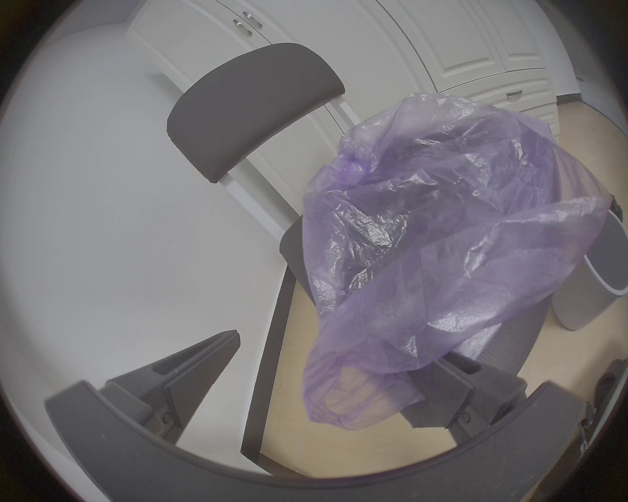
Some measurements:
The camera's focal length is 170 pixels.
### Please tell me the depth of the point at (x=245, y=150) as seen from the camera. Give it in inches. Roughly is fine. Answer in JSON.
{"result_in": 11}

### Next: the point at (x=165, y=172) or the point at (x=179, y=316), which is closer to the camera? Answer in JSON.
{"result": "point at (x=179, y=316)"}

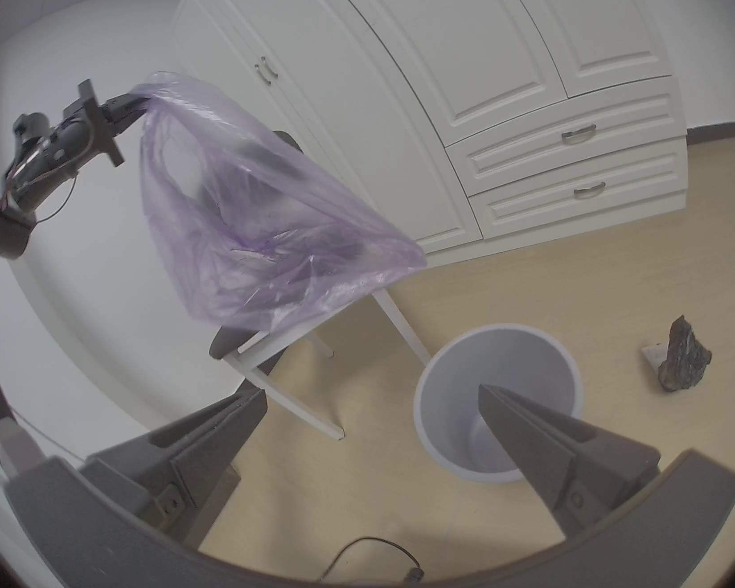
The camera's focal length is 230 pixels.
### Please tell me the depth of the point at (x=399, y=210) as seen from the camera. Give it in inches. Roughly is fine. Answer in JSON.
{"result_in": 34}

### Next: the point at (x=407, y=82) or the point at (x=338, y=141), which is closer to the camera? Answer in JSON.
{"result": "point at (x=407, y=82)"}

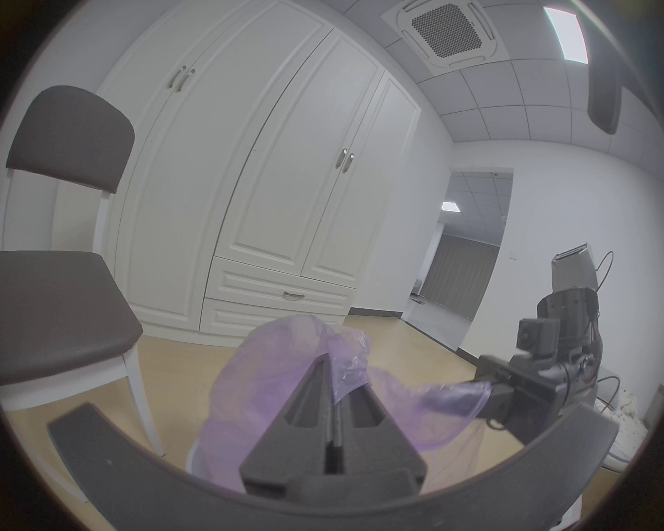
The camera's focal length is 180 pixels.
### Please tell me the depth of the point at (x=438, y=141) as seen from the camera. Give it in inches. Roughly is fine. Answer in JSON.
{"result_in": 76}

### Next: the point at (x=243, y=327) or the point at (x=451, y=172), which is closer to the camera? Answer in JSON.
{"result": "point at (x=243, y=327)"}

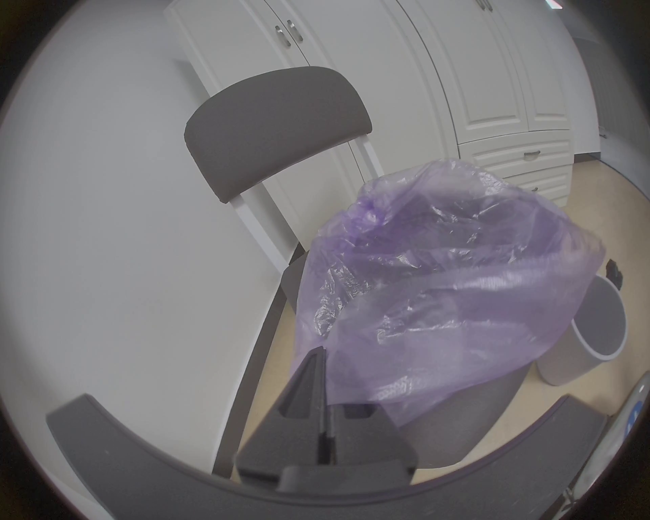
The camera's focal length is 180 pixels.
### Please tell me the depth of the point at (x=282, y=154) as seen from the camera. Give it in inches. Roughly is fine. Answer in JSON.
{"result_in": 11}

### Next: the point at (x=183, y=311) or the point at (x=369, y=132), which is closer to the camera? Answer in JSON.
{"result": "point at (x=369, y=132)"}

